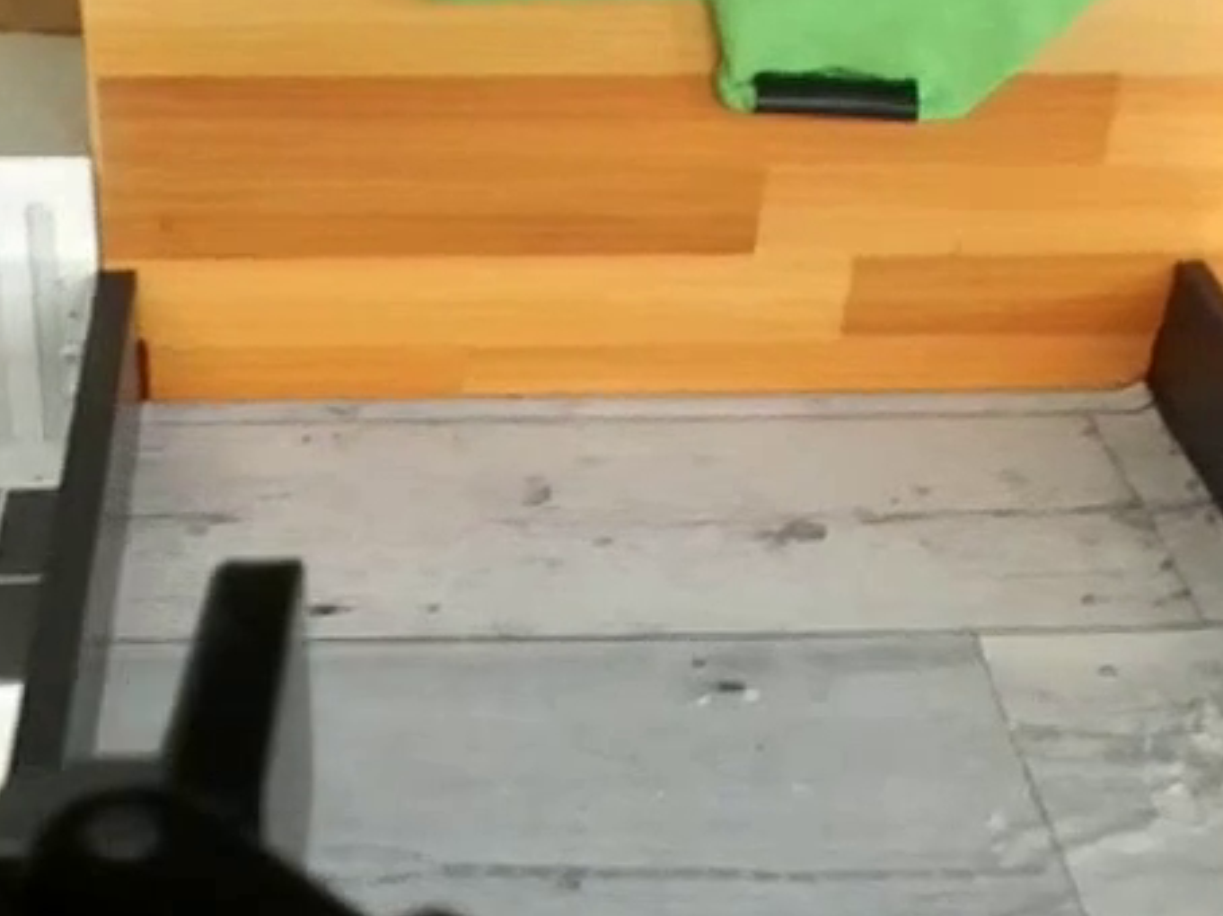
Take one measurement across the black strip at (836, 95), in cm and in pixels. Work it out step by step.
Actual size ≈ 5.0 cm
Edges: (752, 90), (916, 100)
Size in the image = sqrt((916 - 752)^2 + (100 - 90)^2) = 164 px
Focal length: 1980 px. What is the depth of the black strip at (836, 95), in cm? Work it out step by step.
Depth = focal length * actual size / size in the image = 1980 * 5.0 / 164 = 60.4 cm
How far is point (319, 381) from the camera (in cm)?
62.7
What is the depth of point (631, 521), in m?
0.576
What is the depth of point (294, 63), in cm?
57.6
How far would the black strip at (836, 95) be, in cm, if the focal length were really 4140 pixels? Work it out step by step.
Depth = focal length * actual size / size in the image = 4140 * 5.0 / 164 = 126.2 cm
